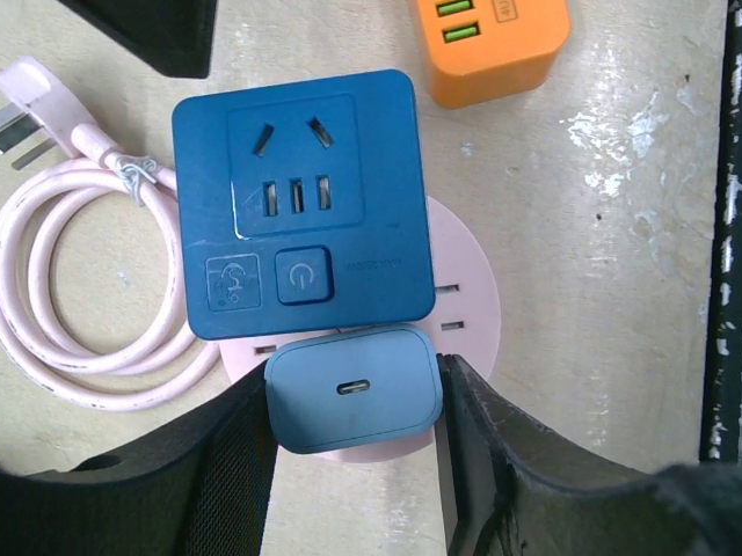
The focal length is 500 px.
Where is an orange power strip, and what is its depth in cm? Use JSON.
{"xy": [493, 39], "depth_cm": 16.9}
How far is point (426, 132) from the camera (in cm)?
20.1
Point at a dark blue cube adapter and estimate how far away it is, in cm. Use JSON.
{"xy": [302, 199], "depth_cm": 11.4}
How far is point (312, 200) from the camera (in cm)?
11.3
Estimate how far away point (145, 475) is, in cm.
6.4
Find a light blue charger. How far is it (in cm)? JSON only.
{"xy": [354, 382], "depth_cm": 12.1}
